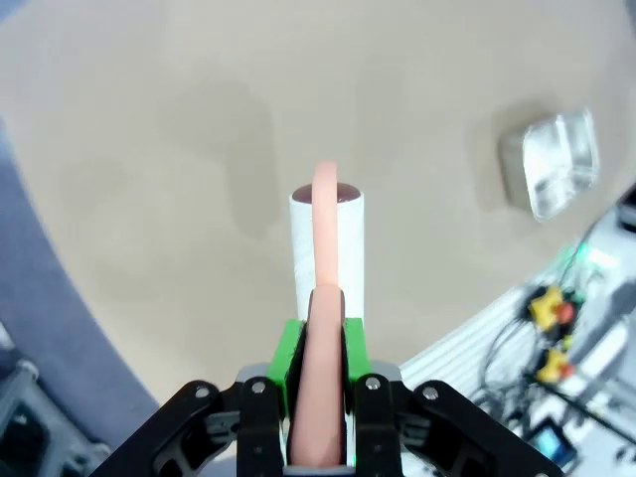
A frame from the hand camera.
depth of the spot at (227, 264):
363mm
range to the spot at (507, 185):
450mm
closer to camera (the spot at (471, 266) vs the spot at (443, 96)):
the spot at (443, 96)
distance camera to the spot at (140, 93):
295mm
